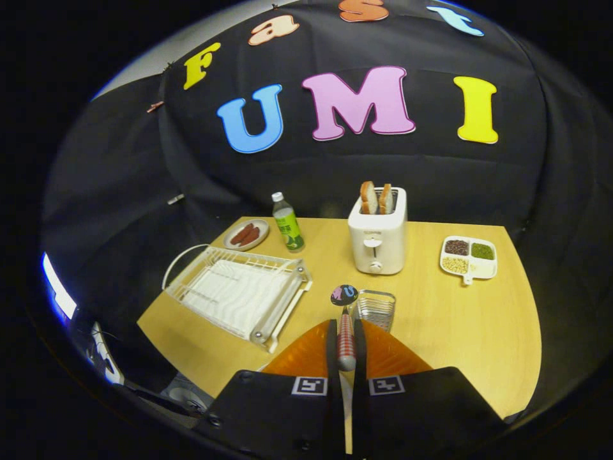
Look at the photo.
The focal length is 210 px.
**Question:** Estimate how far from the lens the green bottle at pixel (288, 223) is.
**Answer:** 0.593 m.

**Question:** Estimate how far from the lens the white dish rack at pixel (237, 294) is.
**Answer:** 0.522 m.

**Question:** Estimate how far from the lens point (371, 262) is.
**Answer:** 0.446 m.

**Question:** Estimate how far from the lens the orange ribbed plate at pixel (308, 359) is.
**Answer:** 0.085 m.

